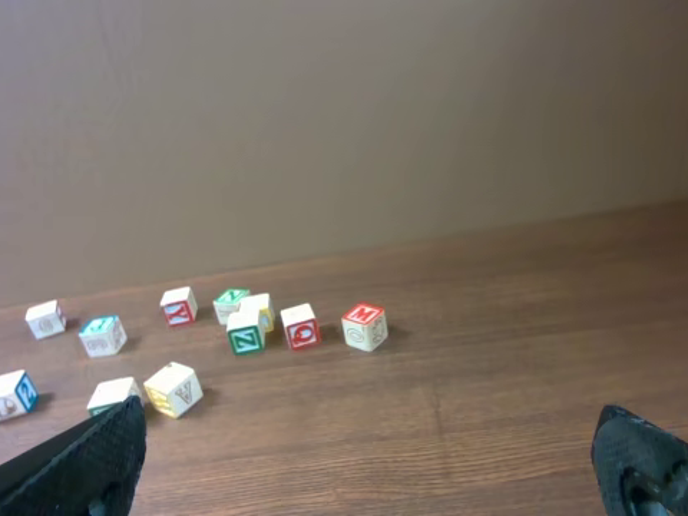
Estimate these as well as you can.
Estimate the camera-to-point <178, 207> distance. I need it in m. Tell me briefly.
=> Roughly 0.609 metres from the viewpoint.
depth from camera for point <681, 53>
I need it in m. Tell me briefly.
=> Looks like 0.531 metres.
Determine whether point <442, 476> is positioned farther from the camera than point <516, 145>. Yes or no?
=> No.
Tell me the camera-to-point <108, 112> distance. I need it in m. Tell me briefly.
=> Approximately 0.559 metres.
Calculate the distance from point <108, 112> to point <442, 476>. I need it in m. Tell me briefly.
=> 0.532 metres or so.
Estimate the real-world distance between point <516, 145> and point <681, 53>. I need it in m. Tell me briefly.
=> 0.218 metres
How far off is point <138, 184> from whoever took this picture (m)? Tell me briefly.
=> Looks like 0.596 metres.
